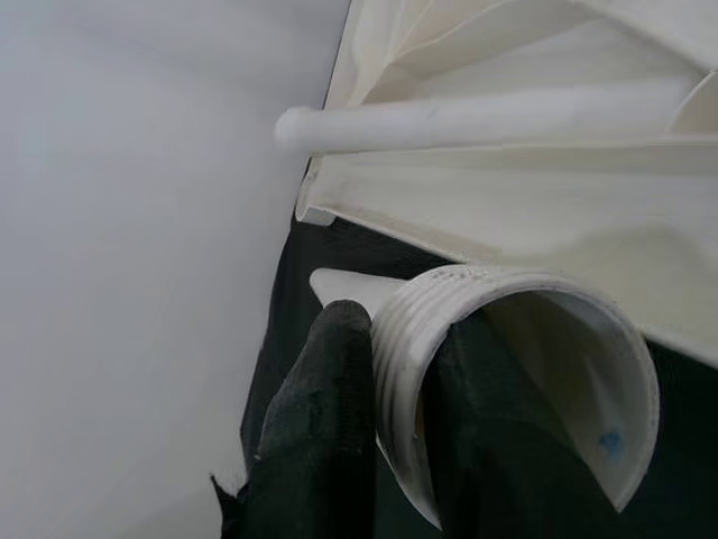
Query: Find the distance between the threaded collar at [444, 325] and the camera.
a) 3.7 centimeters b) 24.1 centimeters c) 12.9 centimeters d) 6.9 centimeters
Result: d)
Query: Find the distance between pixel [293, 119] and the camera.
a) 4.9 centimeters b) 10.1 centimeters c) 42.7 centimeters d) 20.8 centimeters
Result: c)
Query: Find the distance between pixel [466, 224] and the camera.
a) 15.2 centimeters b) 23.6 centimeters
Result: b)
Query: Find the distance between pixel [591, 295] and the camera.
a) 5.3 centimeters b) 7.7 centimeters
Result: b)
